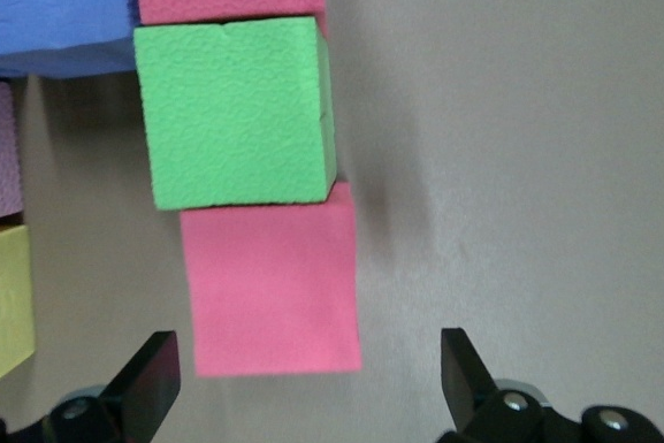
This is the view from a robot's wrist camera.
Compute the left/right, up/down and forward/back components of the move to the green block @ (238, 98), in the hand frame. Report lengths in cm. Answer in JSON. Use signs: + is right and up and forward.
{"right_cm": -2.2, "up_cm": 8.5, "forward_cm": -0.9}

